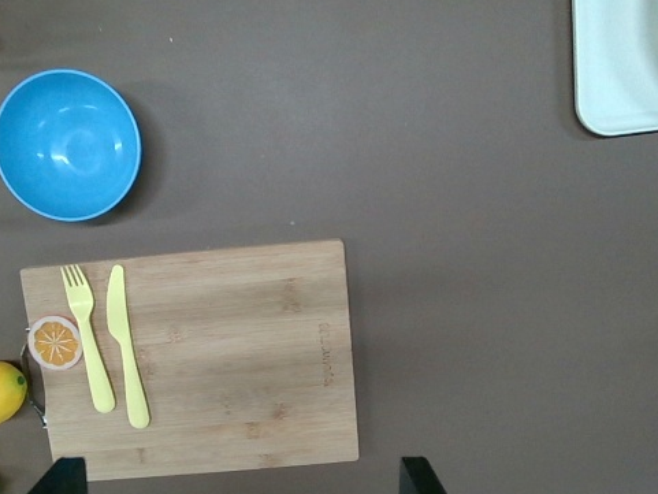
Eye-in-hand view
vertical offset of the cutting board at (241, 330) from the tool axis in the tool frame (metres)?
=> down: 0.034 metres
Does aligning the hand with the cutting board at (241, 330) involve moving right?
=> no
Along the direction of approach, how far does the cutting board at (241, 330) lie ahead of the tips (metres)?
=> 0.378 metres
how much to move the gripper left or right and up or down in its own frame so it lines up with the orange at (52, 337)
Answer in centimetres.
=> left: 22.2 centimetres and down: 4.2 centimetres
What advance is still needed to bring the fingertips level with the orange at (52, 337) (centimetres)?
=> 37.7 centimetres
